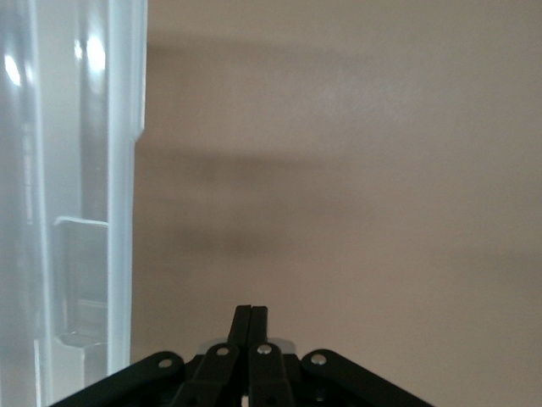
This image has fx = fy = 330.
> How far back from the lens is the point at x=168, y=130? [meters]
About 0.345 m from the camera.
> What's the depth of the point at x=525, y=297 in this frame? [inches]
Depth: 14.0 in.
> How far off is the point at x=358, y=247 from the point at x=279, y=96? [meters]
Best guess: 0.180 m.
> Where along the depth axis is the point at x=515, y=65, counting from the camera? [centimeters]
It's roughly 30.5 cm from the lens.
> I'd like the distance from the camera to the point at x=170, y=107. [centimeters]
I'd say 34.0 cm.
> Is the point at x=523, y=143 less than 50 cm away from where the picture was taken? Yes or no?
yes
